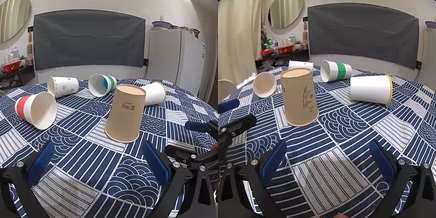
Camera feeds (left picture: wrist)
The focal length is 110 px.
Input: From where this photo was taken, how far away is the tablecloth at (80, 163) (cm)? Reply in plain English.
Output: Along the camera's viewing axis, the tablecloth at (80, 163) is 14.0 cm out.
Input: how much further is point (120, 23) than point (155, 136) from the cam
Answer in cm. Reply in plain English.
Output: Subtracting the depth of point (155, 136) from that of point (120, 23) gives 65.9 cm.
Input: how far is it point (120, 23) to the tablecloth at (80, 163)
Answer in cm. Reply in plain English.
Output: A string stretched from point (120, 23) to the tablecloth at (80, 163) would measure 121.5 cm.
